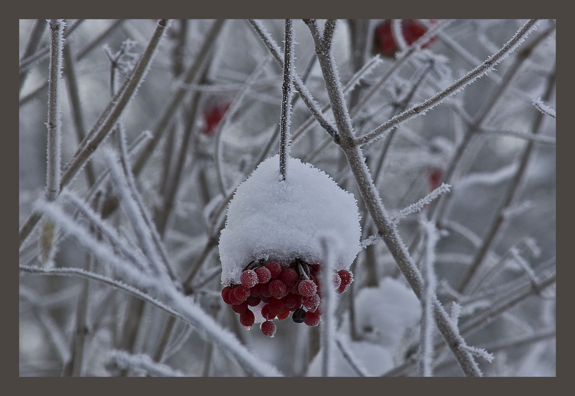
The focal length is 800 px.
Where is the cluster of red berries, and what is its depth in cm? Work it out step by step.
Pixel: (280, 293)
Edges: (223, 300), (351, 281)
Apparent span = √((351 - 223)² + (300 - 281)²) = 129 px
Actual span ≈ 8.3 cm
Depth = focal length × actual span / apparent span = 800 × 8.3 / 129 = 51.5 cm
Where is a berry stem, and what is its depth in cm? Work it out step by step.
Pixel: (286, 99)
Edges: (282, 180), (288, 19)
Apparent span = √((288 - 282)² + (180 - 19)²) = 161 px
Actual span ≈ 9.9 cm
Depth = focal length × actual span / apparent span = 800 × 9.9 / 161 = 49.2 cm
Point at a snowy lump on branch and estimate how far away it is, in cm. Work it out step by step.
Pixel: (288, 219)
Edges: (221, 233), (356, 204)
Apparent span = √((356 - 221)² + (233 - 204)²) = 138 px
Actual span ≈ 9.0 cm
Depth = focal length × actual span / apparent span = 800 × 9.0 / 138 = 52.2 cm
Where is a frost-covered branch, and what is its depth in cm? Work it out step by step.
Pixel: (377, 203)
Edges: (308, 19), (466, 373)
Apparent span = √((466 - 308)² + (373 - 19)²) = 388 px
Actual span ≈ 26.0 cm
Depth = focal length × actual span / apparent span = 800 × 26.0 / 388 = 53.6 cm
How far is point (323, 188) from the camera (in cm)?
53.9
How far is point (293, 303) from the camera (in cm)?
51.9
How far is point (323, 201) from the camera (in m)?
0.531
